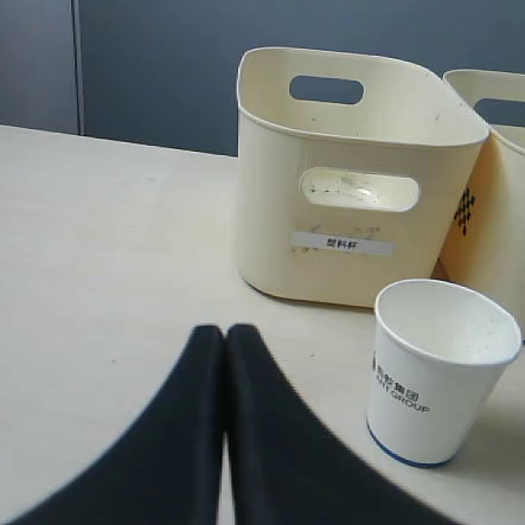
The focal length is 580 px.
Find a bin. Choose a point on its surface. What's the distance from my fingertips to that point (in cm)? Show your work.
Where the fingertips would meet: at (225, 369), depth ≈ 12.0 cm
Bin: at (267, 205), depth ≈ 44.8 cm
Ahead = object depth − fingertip depth = 44.8 − 12.0 = 32.8 cm
Right of the fingertips ≈ 3.7 cm
Down from the fingertips ≈ -3.9 cm
Total distance = √(ahead² + right² + down²) = √(32.8² + 3.7² + (-3.9)²) = 33.2 cm
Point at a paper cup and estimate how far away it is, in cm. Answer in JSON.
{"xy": [439, 371], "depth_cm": 30.9}
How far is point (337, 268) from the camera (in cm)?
46.3
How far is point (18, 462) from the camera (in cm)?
32.8
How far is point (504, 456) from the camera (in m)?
0.362
